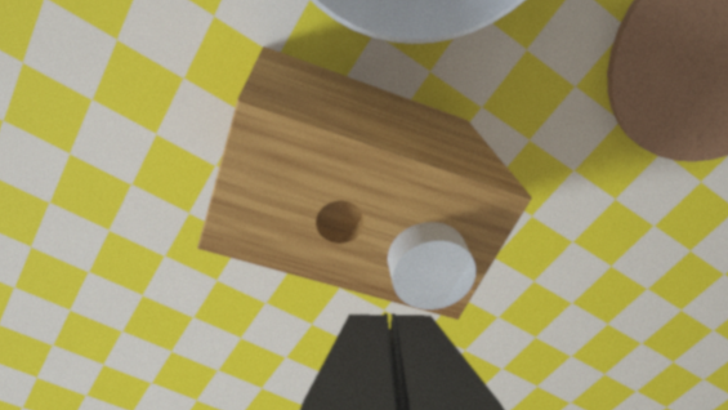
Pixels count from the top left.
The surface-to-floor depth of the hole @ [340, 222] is 0.006 m.
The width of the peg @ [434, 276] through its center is 0.023 m.
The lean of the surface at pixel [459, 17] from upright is 14°.
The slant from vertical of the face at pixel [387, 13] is 21°.
